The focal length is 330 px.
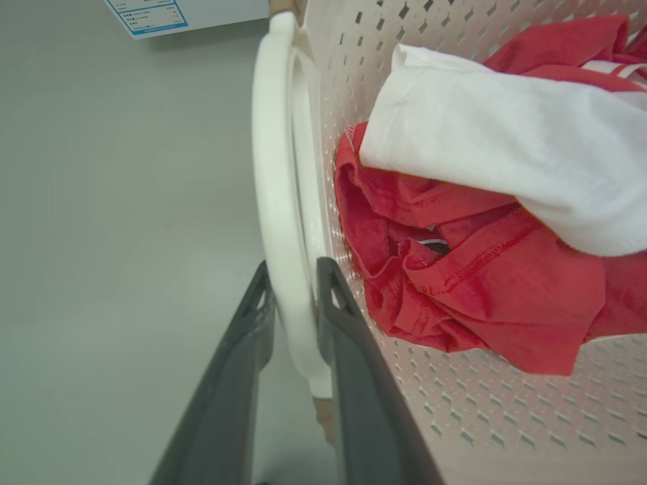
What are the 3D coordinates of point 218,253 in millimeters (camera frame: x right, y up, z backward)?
(-102, -11, -315)

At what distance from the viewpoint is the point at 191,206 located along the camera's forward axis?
318 mm

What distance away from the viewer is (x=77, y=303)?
0.322 m

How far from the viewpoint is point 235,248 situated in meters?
0.312

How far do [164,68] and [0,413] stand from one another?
417mm

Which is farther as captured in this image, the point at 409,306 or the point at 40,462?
the point at 40,462

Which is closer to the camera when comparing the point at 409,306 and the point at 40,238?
the point at 409,306

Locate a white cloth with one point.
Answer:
(524,155)

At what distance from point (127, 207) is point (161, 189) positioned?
43mm

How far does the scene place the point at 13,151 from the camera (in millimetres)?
350

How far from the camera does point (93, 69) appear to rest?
34.2 centimetres

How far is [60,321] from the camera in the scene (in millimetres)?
323

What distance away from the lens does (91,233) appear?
0.325 meters

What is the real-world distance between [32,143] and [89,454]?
0.352 m

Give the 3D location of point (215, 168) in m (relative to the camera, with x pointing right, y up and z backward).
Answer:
(-0.104, 0.071, -0.314)

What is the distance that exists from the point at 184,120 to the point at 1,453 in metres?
0.418

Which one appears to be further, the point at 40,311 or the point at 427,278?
the point at 40,311

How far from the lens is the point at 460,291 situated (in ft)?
0.605
